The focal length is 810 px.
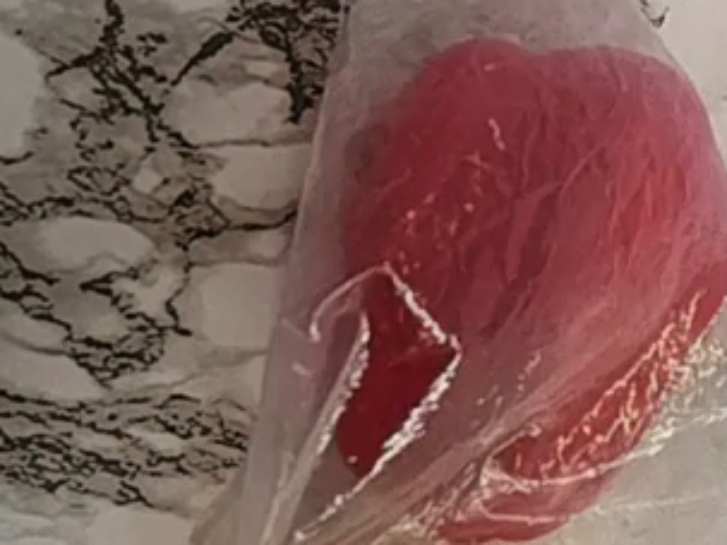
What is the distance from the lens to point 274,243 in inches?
6.09

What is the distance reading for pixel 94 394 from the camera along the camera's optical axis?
0.436 ft

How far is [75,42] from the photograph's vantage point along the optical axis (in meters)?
0.12

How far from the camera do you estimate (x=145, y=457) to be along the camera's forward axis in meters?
0.14

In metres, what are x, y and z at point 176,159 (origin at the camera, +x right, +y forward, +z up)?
(-0.033, 0.138, 0.020)

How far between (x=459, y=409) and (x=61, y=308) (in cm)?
7.3

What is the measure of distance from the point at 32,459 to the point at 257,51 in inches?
3.32

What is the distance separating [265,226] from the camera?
153 millimetres

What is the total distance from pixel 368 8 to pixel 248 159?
44 mm

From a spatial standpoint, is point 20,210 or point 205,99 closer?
point 20,210

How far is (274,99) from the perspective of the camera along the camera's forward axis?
0.15m

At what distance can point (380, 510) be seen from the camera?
0.15m

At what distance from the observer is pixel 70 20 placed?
12.1 centimetres

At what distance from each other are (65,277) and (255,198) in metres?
0.04

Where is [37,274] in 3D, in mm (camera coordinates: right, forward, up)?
(-52, 123, -1)

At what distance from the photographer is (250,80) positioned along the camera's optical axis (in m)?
0.15

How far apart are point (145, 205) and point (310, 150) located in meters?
0.04

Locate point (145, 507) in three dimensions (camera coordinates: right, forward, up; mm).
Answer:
(-39, 143, -44)

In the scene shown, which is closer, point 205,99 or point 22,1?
point 22,1

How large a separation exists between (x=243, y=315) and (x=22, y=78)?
6.1 centimetres
